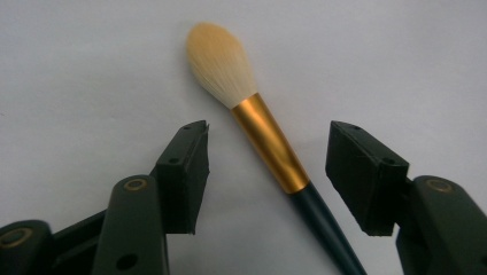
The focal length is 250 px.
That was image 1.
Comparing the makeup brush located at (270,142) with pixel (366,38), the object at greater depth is pixel (366,38).
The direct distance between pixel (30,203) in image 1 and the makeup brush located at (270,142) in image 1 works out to 103 millimetres.
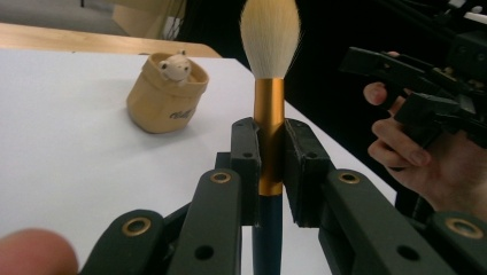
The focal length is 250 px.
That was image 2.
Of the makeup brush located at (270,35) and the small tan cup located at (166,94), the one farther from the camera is the small tan cup.
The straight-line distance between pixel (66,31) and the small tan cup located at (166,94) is 288 millimetres.
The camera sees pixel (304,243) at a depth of 292 millimetres.
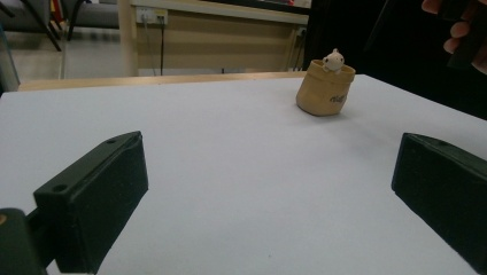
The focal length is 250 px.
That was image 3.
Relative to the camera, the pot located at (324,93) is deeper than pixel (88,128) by 109 millimetres.
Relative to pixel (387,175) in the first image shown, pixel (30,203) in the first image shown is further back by 33 millimetres.
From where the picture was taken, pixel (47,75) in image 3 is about 2152 millimetres away.
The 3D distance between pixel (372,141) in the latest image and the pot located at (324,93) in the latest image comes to 102 millimetres.
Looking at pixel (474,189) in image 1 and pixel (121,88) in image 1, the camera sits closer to pixel (121,88) in image 1.
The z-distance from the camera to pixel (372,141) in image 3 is 368 millimetres.
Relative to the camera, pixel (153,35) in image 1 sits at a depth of 113 millimetres.
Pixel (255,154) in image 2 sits 74 millimetres from the camera.
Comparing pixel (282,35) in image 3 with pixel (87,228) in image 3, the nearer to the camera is pixel (87,228) in image 3.
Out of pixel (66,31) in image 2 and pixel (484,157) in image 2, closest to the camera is pixel (484,157) in image 2.
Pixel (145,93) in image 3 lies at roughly 388 millimetres from the camera.
